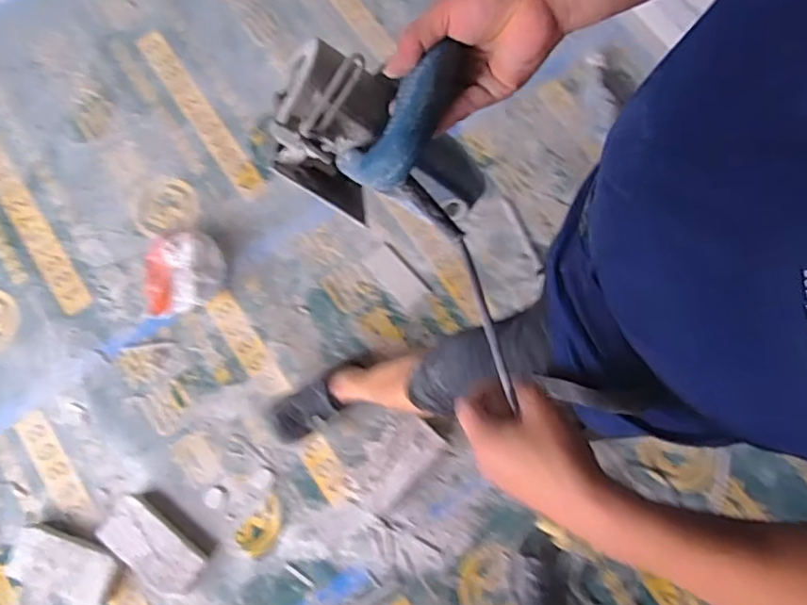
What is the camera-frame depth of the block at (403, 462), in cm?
129.8
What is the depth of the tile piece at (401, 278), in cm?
142.9
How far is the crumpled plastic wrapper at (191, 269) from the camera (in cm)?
138.2
